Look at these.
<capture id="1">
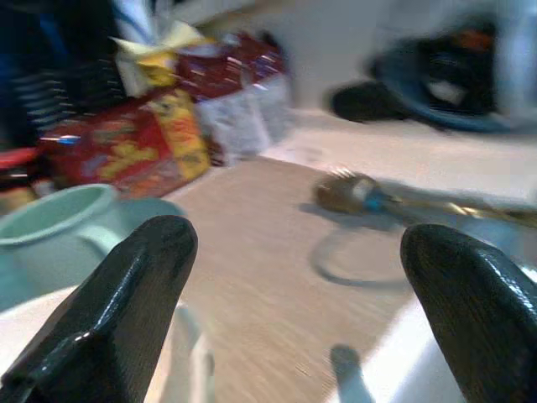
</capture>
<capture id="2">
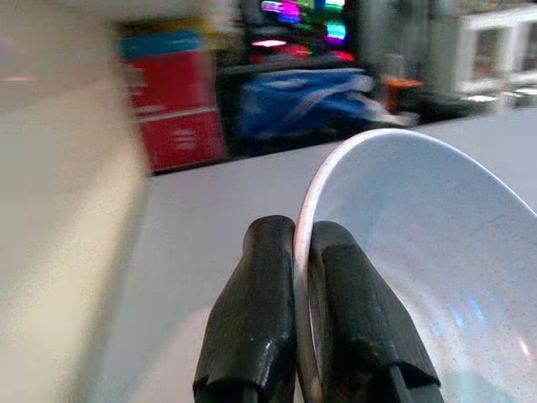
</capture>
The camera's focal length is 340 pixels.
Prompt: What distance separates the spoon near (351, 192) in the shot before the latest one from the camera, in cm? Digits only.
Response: 31

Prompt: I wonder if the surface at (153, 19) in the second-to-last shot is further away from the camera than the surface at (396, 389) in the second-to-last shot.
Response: Yes.

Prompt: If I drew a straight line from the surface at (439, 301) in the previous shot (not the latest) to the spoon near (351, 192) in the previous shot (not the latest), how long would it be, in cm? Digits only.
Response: 24

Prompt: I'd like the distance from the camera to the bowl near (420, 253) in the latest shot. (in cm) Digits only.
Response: 17

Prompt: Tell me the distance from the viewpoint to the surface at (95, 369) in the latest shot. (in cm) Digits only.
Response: 26

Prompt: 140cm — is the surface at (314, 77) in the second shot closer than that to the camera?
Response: Yes.

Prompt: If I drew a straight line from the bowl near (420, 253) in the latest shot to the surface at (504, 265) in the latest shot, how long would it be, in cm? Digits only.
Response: 4

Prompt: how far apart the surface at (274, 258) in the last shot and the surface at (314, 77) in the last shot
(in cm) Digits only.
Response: 79

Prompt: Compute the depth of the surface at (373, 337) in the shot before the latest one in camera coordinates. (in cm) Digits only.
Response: 19

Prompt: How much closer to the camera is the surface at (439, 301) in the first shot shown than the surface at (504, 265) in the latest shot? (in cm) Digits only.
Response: 8

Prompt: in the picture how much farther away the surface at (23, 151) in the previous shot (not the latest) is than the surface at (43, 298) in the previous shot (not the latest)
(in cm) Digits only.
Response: 22

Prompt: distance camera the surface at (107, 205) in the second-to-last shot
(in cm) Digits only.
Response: 25

